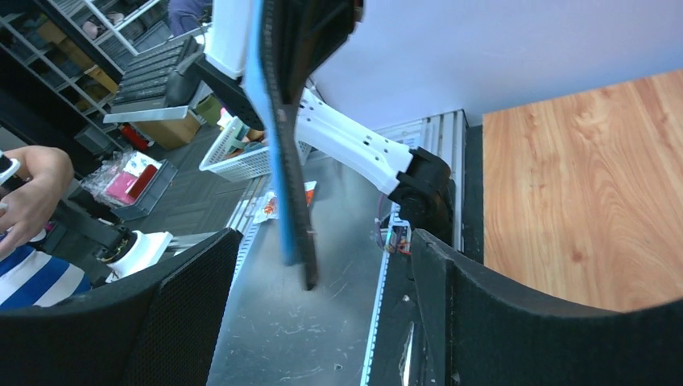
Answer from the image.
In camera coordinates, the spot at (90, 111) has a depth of 404.8 cm.
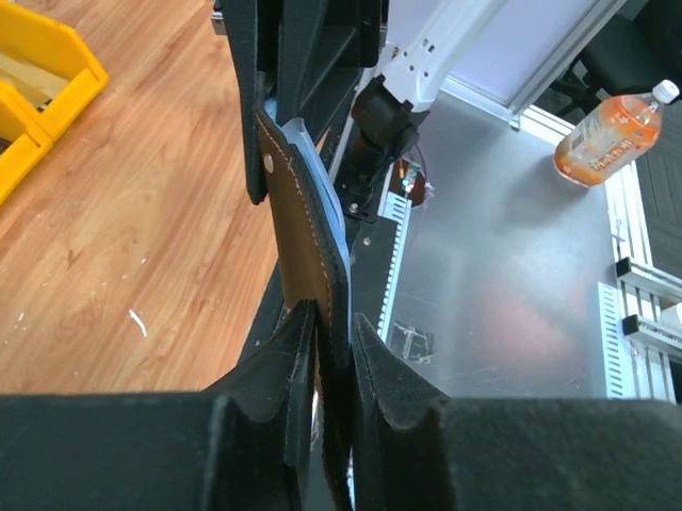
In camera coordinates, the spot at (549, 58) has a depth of 78.7 cm.
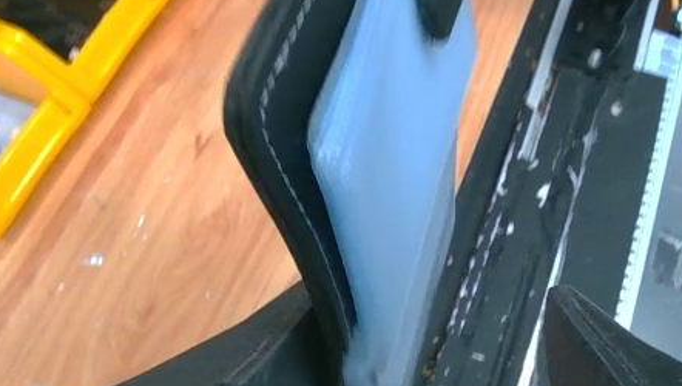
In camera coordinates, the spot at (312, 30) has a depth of 9.4 cm.
